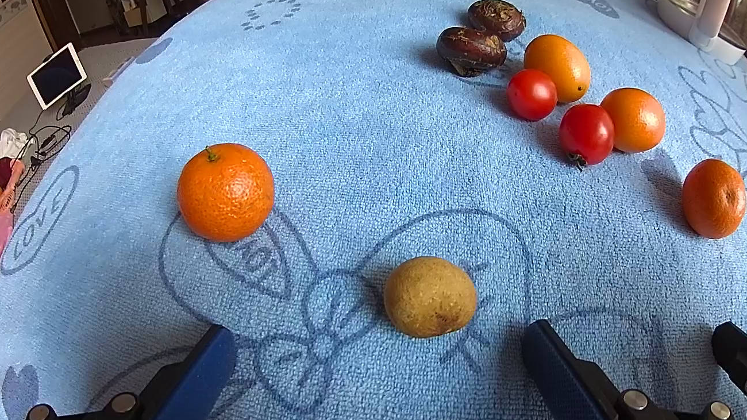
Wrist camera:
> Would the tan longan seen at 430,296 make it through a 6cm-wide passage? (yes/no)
Yes
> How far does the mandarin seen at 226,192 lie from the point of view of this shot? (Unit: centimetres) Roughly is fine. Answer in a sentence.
That's 11cm.
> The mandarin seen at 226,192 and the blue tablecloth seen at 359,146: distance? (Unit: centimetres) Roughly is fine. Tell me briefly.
~7cm
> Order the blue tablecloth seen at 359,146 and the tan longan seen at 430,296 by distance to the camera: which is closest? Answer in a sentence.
The tan longan sits closer.
